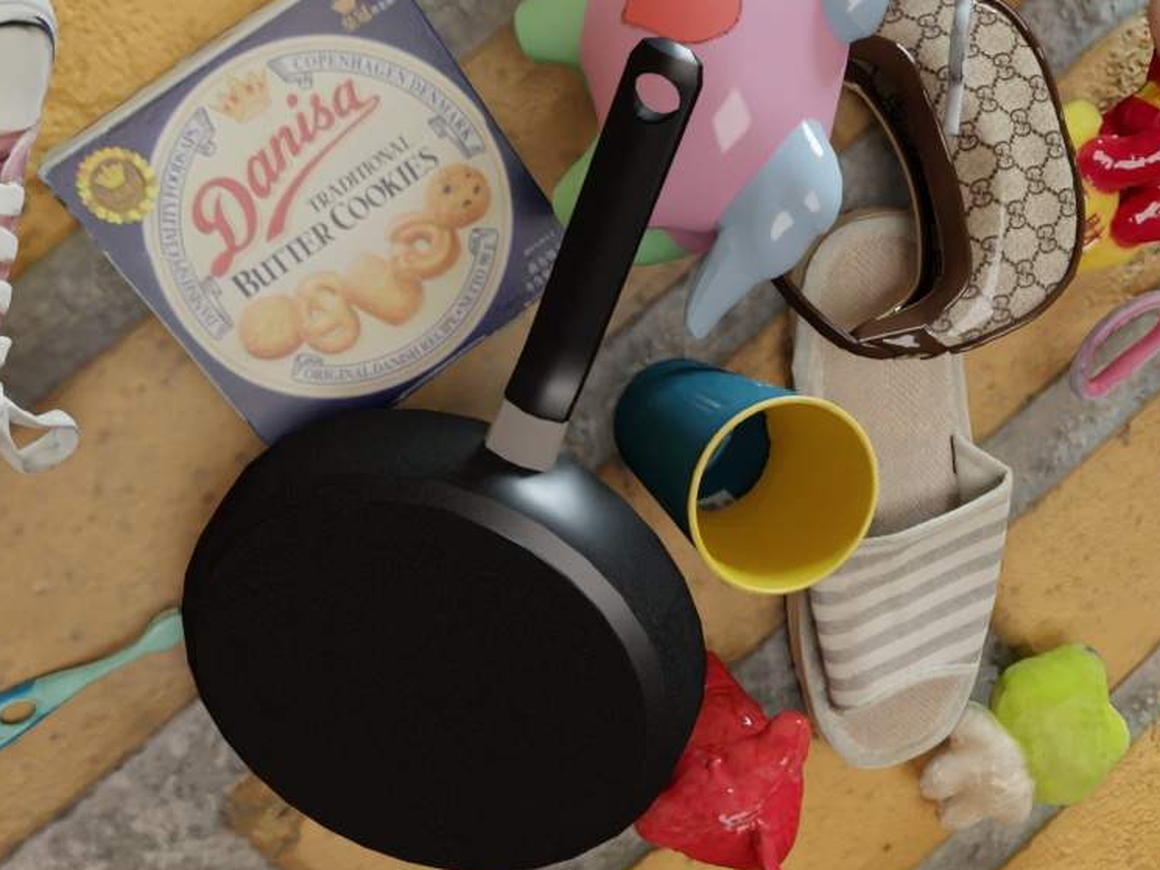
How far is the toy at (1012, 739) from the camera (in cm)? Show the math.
Edges: (920, 791), (1122, 715)
Physical size parallel to the image plane ≈ 11.2 cm
Size in the image = √((1122 − 920)² + (791 − 715)²) = 216 px
Focal length ≈ 1430 px
Distance = focal length × physical size ÷ size in the image = 1430 × 11.2 ÷ 216 = 74.1 cm
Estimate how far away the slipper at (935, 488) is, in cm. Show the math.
Edges: (903, 211), (896, 764)
Physical size parallel to the image plane ≈ 25.8 cm
Size in the image = √((903 − 896)² + (764 − 211)²) = 553 px
Distance = focal length × physical size ÷ size in the image = 1430 × 25.8 ÷ 553 = 66.7 cm
